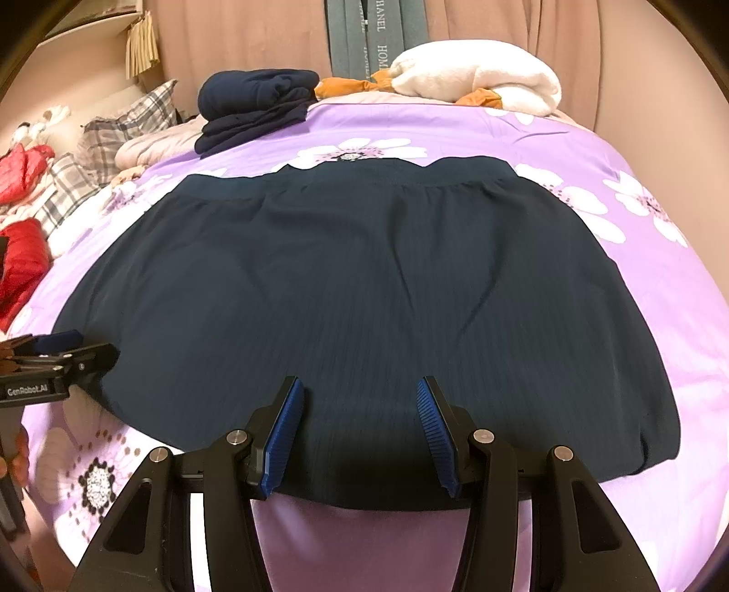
**Question:** How far away from the viewer does the dark teal ribbed garment seen at <364, 283> sit? Roughly is fine. Spell it out.
**Answer:** Sixteen centimetres

**Question:** Under 5 centimetres from the camera, pixel <327, 531>? Write 1 for yes and 0 for no.
**Answer:** 0

**Question:** Estimate how far from the lens pixel <390, 287> is. Roughly is fine. Spell it out.
**Answer:** Sixteen centimetres

**Question:** Range to pixel <363, 246>? Roughly is fine. Spell it out.
**Answer:** Eighteen centimetres

**Question:** Is pixel <358, 514> nearer the camera than pixel <187, 400> is? Write 1 for yes and 0 for no.
**Answer:** 1

**Question:** Answer this for the image: pixel <246, 405> closer to the camera than pixel <431, 536>? Write 1 for yes and 0 for no.
**Answer:** 0

